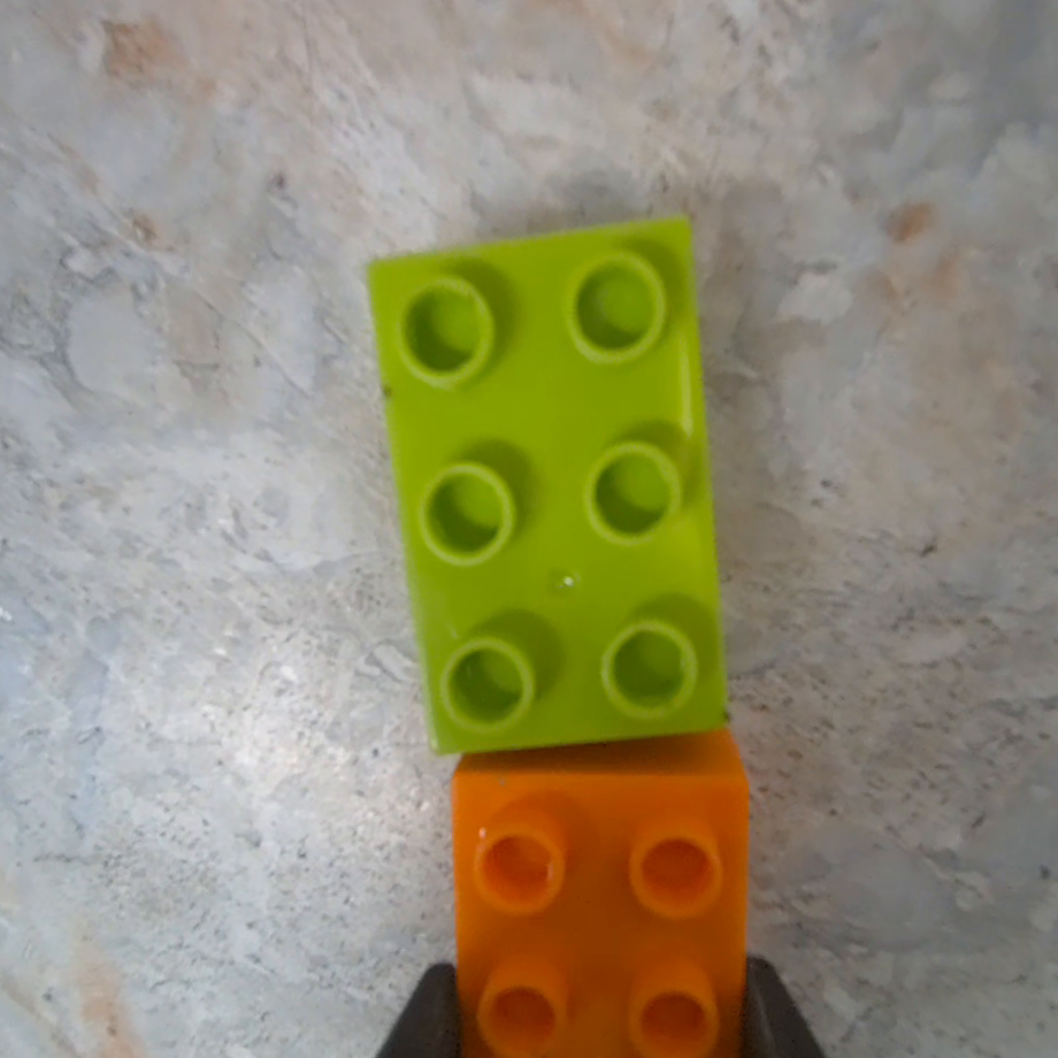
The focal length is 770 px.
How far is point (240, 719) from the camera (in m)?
0.104
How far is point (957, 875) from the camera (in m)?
0.101
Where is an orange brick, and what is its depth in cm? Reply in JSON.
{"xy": [596, 899], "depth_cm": 8.1}
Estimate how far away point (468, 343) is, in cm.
7.6
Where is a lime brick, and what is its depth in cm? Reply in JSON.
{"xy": [550, 480], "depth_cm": 7.6}
